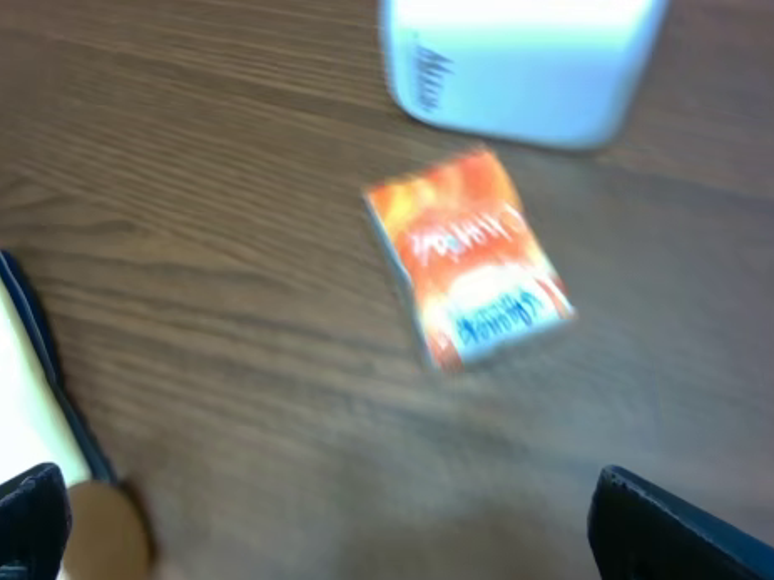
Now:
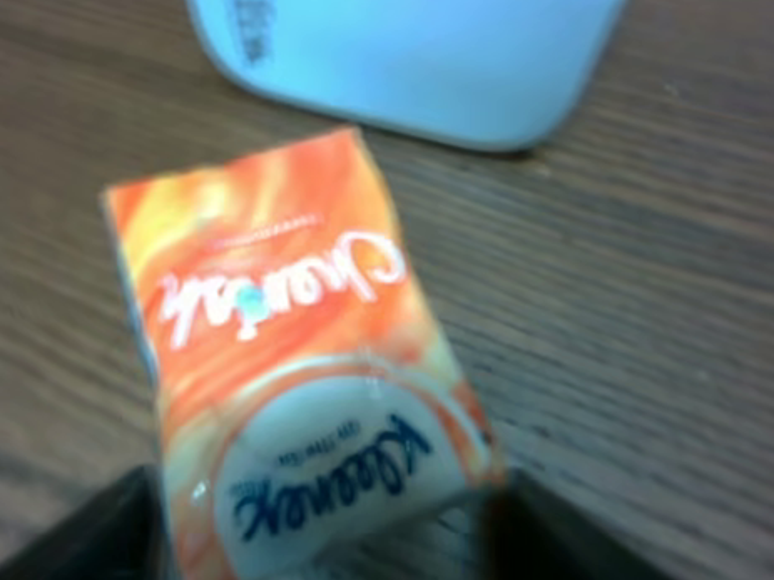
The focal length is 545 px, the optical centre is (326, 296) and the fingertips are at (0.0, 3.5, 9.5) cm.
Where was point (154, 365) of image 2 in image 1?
[407, 277]
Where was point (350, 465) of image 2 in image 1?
[508, 312]
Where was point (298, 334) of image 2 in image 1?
[479, 258]
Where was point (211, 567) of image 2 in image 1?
[450, 356]
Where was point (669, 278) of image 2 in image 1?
[679, 219]
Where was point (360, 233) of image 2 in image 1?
[504, 209]
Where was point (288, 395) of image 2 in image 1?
[477, 284]
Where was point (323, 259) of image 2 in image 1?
[487, 223]
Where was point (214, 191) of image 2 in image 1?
[428, 191]
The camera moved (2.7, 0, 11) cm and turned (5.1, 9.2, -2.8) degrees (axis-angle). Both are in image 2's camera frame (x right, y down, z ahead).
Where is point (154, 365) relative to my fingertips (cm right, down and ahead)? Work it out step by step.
Same point in image 1: (407, 277)
Lens distortion: small
With the camera's turn undone = (407, 277) rotated by (-5.1, -9.2, 2.8) degrees = (319, 327)
Parallax in x = 319 - 154 = 165 px
Pixels from centre = 319 - 326 = -7 px
Depth = (focal length * move right - pixels from centre * move ahead) / parallax = (545 * 2.7 - (-7) * 11) / 165 = (1471.5 - (-77)) / 165 = 1548.5 / 165 = 9.4 cm
Right of the camera = (x - centre x) * depth / focal length = (154 - 326) * 9.4 / 545 = -3.0 cm
Down from the camera = (y - centre y) * depth / focal length = (365 - 296) * 9.4 / 545 = 1.2 cm
Offset = (right, down, depth) - fingertips = (-3.0, 1.2, 9.4) - (0.0, 3.5, 9.5) = (-3.0, -2.3, -0.1) cm
Would closing now pinch that exact spot? no
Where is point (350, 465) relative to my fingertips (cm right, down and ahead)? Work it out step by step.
Same point in image 1: (508, 312)
Lens distortion: small
With the camera's turn undone = (508, 312) rotated by (-5.1, -9.2, 2.8) degrees = (414, 366)
Parallax in y = 366 - 465 = -99 px
Pixels from centre = 366 - 296 = 70 px
Depth = (focal length * move down - pixels from centre * move ahead) / parallax = (545 * 0 - 70 * 11) / (-99) = (0 - 770) / (-99) = -770 / (-99) = 7.8 cm
Right of the camera = (x - centre x) * depth / focal length = (350 - 326) * 7.8 / 545 = 0.3 cm
Down from the camera = (y - centre y) * depth / focal length = (465 - 296) * 7.8 / 545 = 2.4 cm
Offset = (right, down, depth) - fingertips = (0.3, 2.4, 7.8) - (0.0, 3.5, 9.5) = (0.3, -1.1, -1.7) cm
Would closing now pinch that exact spot? maybe
